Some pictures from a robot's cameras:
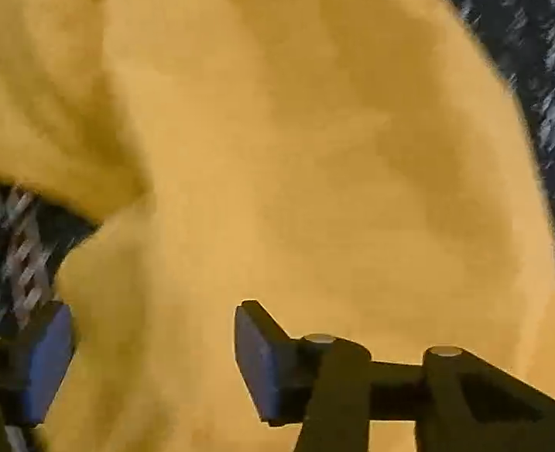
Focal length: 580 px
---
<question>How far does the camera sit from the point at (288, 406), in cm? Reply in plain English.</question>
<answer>The distance between the lens and the point at (288, 406) is 9.5 centimeters.</answer>
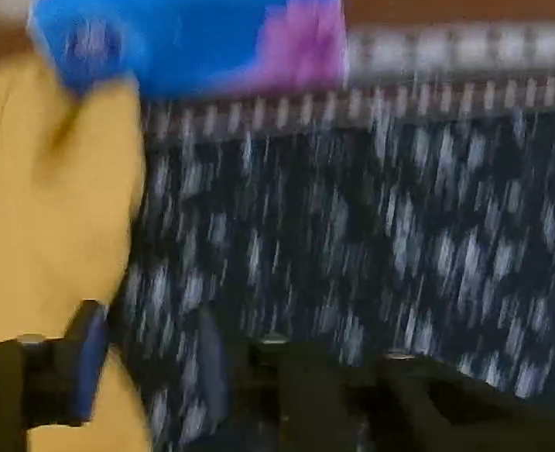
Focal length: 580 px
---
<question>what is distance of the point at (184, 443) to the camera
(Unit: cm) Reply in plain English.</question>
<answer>Seen from the camera, the point at (184, 443) lies at a depth of 19.6 centimeters.</answer>
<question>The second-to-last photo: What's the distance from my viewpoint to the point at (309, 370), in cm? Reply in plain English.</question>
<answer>From the look of it, the point at (309, 370) is 9.9 centimeters from the camera.</answer>
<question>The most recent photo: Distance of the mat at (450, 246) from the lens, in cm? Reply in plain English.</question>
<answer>The picture puts the mat at (450, 246) at a depth of 22.8 centimeters.</answer>
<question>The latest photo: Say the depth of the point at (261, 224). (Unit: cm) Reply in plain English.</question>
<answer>The distance from the camera to the point at (261, 224) is 23.5 centimeters.</answer>
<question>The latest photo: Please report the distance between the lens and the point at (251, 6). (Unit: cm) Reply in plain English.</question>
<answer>The depth of the point at (251, 6) is 21.3 centimeters.</answer>
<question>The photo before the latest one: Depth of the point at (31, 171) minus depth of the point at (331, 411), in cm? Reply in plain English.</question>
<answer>Along the depth axis, the point at (31, 171) lies beyond the point at (331, 411) by 13.1 centimeters.</answer>
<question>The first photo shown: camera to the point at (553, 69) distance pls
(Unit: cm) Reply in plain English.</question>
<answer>In camera coordinates, the point at (553, 69) has a depth of 27.9 centimeters.</answer>
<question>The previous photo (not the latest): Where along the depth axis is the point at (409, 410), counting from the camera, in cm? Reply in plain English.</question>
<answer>The camera depth at the point at (409, 410) is 9.5 centimeters.</answer>
